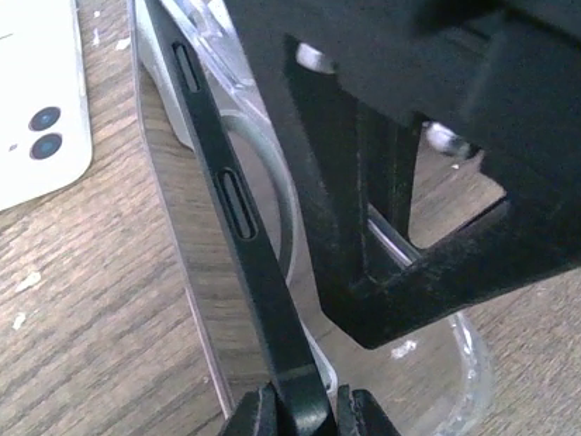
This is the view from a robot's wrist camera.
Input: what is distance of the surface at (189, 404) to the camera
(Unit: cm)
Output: 18.1 cm.
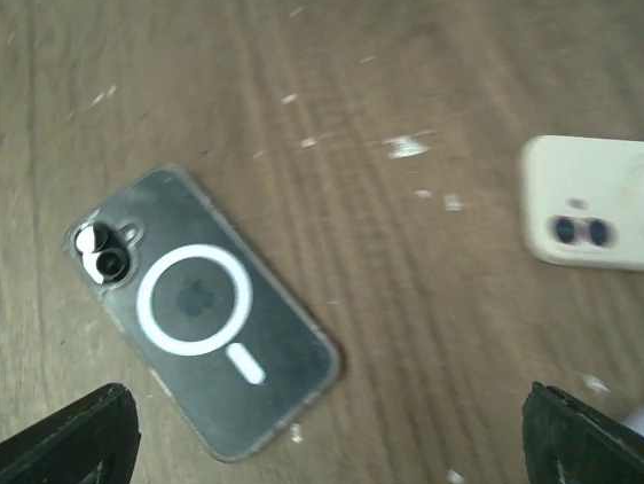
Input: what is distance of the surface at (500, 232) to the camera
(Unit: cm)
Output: 24.8 cm.
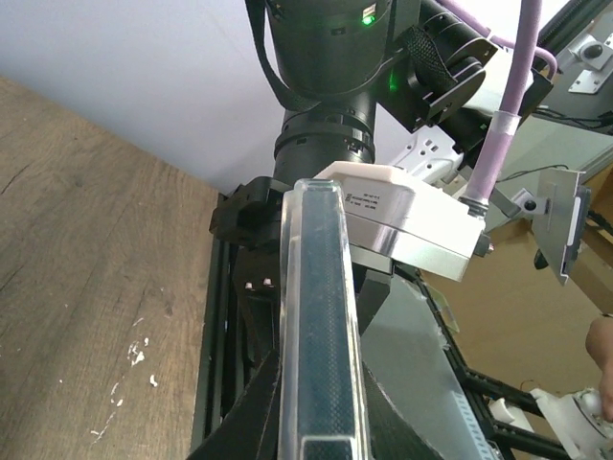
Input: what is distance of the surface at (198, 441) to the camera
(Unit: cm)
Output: 35.3 cm.
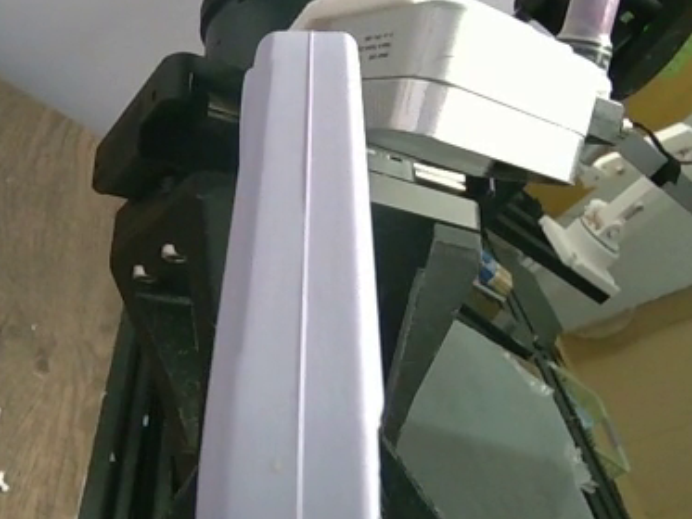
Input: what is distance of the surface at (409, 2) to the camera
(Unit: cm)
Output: 12.1 cm.
